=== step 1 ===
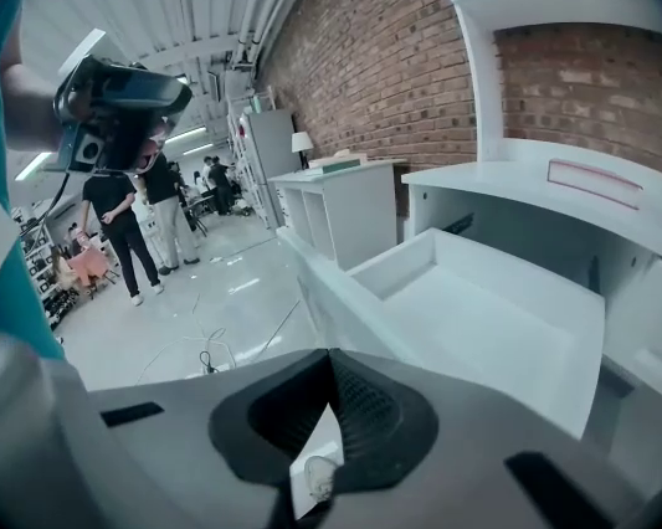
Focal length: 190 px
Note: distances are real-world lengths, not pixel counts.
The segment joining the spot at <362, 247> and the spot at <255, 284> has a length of 96 centimeters.
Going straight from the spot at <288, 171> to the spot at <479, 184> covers 226 centimeters.
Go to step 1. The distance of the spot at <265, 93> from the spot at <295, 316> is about 274 centimeters.
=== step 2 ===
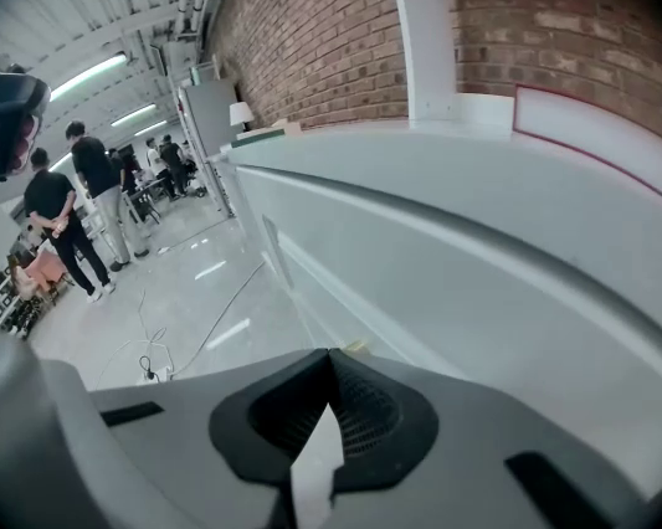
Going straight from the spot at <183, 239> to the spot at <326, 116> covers 205 centimeters.
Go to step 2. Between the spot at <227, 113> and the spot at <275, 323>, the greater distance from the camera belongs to the spot at <227, 113>.
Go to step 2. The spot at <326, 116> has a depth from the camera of 87 centimeters.
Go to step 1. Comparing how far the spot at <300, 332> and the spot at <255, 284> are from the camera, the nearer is the spot at <300, 332>.
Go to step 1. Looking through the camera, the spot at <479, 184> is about 21 centimeters away.
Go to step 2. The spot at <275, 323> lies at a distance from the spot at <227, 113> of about 209 centimeters.
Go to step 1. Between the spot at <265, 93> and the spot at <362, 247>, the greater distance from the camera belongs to the spot at <265, 93>.
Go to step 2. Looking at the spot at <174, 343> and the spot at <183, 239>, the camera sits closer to the spot at <174, 343>.
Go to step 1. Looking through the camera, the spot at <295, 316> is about 113 centimeters away.
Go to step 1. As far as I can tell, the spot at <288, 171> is 210 centimeters from the camera.
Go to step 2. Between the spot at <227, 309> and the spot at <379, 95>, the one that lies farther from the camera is the spot at <227, 309>.
